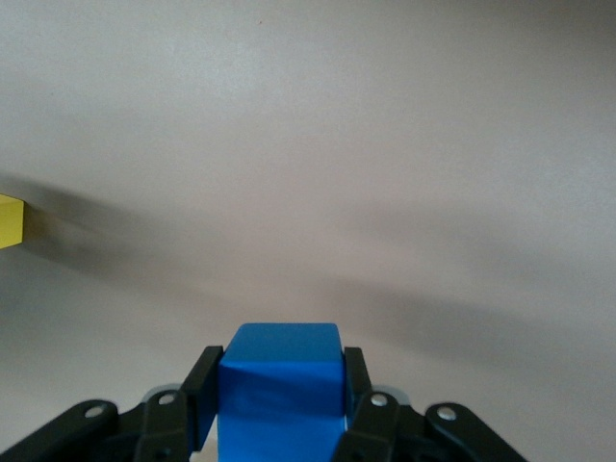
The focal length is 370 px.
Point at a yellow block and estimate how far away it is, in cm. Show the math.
Position in the image: (12, 207)
Opposite edges: (12, 197), (12, 244)
Apparent size = 244 - 197 = 47 px
Physical size ≈ 5.1 cm
Depth = focal length * physical size / apparent size = 370 * 5.1 / 47 = 40.1 cm
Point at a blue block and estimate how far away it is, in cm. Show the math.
Position in the image: (281, 371)
Opposite edges: (218, 392), (343, 392)
Apparent size = 343 - 218 = 125 px
Physical size ≈ 4.5 cm
Depth = focal length * physical size / apparent size = 370 * 4.5 / 125 = 13.3 cm
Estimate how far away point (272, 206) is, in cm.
36.2
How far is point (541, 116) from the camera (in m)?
0.312
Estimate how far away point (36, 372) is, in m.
0.452
